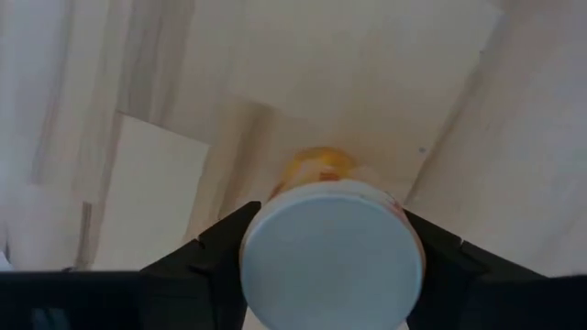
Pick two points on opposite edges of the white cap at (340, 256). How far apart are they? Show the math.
Real size ≈ 4.3 cm
Edge pixels: (241, 256), (423, 256)
Apparent size = 423 − 241 = 182 px
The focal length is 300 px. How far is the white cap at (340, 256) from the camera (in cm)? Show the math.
Depth = focal length × real size ÷ apparent size = 300 × 4.3 ÷ 182 = 7.1 cm
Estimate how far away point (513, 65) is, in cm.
11.8
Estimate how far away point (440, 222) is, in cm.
13.8
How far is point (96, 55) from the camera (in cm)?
12.6
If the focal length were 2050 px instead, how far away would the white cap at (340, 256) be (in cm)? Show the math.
Depth = focal length × real size ÷ apparent size = 2050 × 4.3 ÷ 182 = 48.4 cm
